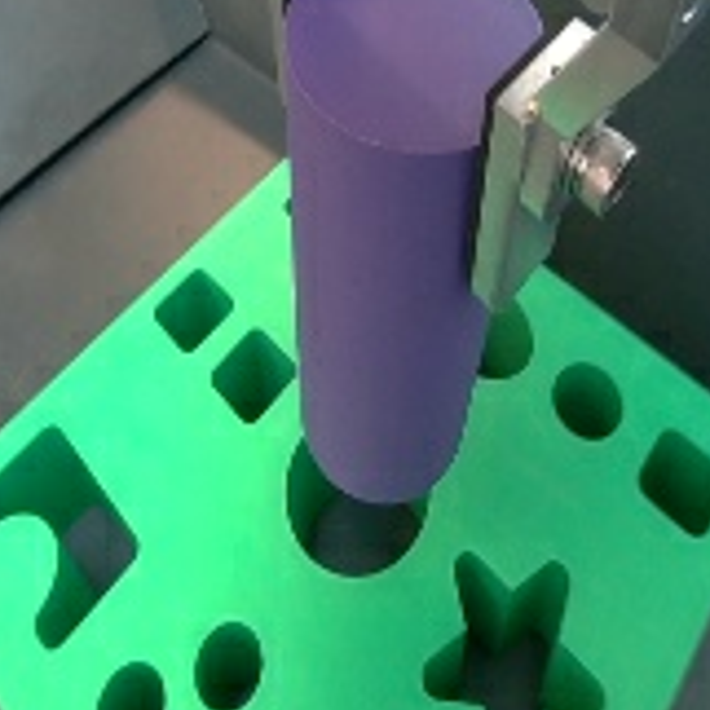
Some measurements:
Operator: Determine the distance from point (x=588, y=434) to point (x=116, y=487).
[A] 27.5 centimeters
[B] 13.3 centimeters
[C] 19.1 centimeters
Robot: C
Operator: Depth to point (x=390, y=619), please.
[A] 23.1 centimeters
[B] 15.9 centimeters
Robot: A
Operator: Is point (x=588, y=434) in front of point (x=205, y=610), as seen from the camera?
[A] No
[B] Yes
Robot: A
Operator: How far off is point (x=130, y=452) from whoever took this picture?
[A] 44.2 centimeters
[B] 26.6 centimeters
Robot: B
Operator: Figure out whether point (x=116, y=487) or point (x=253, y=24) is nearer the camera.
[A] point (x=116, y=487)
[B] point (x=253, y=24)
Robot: A
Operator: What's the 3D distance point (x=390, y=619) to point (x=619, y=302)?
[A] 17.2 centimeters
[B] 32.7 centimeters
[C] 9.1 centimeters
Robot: A
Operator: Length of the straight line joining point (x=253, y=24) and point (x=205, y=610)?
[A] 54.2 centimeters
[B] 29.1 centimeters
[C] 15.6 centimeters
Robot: B
